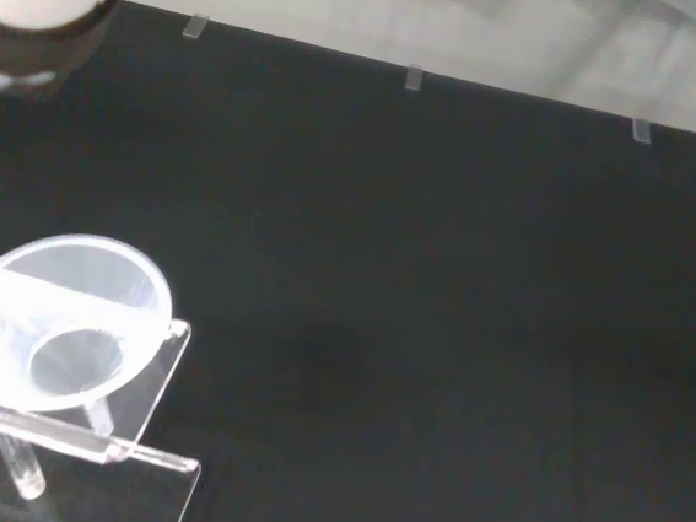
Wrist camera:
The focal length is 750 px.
distance camera to the stand near <156, 391> (inches): 14.3
the surface at <182, 113> camera depth (inches): 30.7
the surface at <638, 62> depth (inches): 44.3
3D dist the surface at <182, 113> to the stand near <156, 391> (inches): 18.8
the surface at <21, 480> depth (inches): 19.1
straight-line distance the surface at <594, 414> to the surface at <605, 367> (inches): 2.0
the surface at <605, 367> vs the surface at <135, 328> closest: surface at <135, 328>
